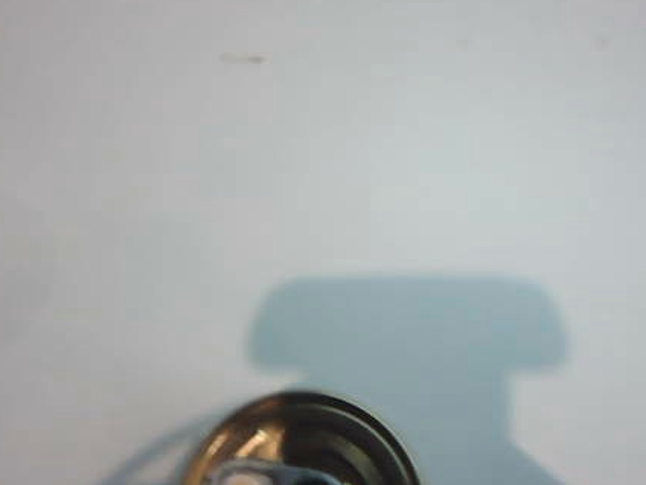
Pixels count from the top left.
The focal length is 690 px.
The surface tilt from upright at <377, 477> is 88°.
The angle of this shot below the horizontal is 68°.
